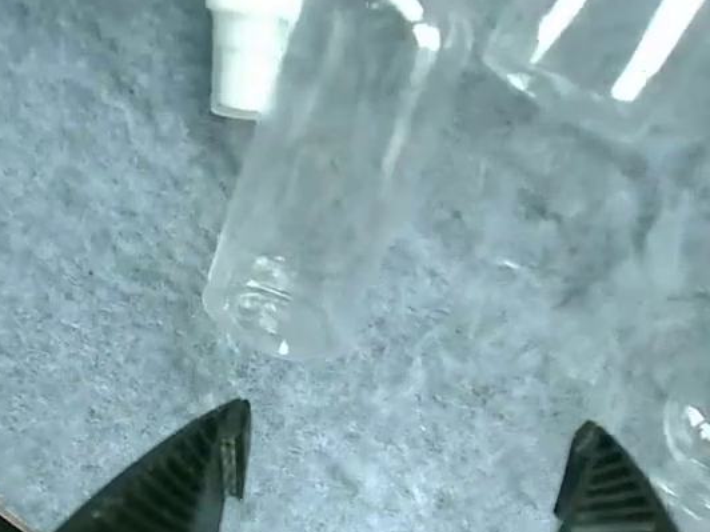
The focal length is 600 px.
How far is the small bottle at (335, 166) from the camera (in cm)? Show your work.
Physical span ≈ 5.0 cm
Edge pixels: (254, 138), (417, 195)
Span in pixels = √((417 − 254)² + (195 − 138)²) = 173 px
Distance from the camera = focal length × physical span ÷ span in pixels = 600 × 5.0 ÷ 173 = 17.3 cm
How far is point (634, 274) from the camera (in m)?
0.18
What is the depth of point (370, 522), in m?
0.21
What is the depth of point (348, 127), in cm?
16.9
